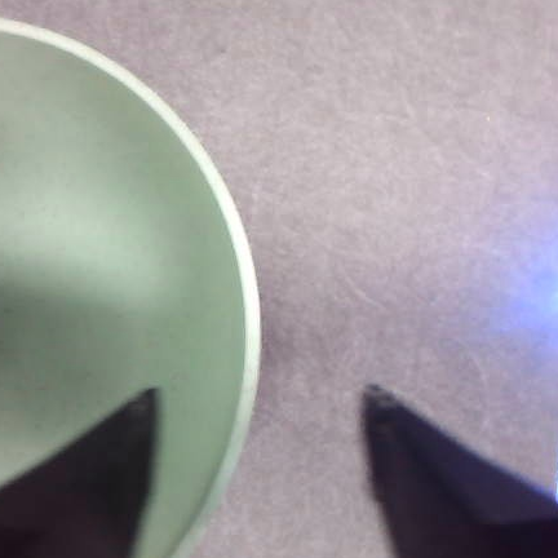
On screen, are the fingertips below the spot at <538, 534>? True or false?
False.
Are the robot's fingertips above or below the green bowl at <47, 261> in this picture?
Below.
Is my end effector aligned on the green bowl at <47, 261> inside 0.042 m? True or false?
false
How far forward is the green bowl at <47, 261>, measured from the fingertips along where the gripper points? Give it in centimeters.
9.1 cm.
